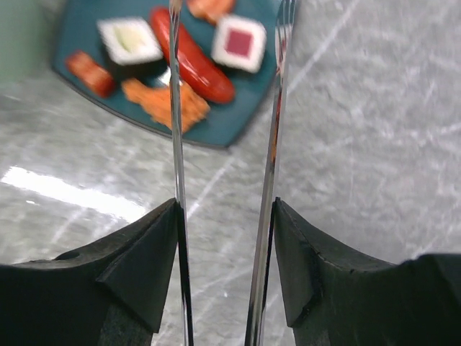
Q1. Is the teal plate at pixel (226, 122) less than 90 mm from the gripper's fingertips? (yes/no)
A1. no

Q2. Tell me the along-axis distance from the gripper's tips to the green container at pixel (23, 21). Reply in plain English.
A2. About 154 mm, forward only.

Q3. Determine if the end effector, advanced 300 mm along its pointing direction, would still be short of the food at pixel (239, 42). (yes/no)
A3. no

Q4. left or right of the jaws: the green container at pixel (23, 21)
Reply in plain English.
A4. Left, no doubt.

Q5. Relative to my fingertips, how far to the side is the food at pixel (239, 42)? Reply in plain English.
A5. Probably 7 mm to the right.

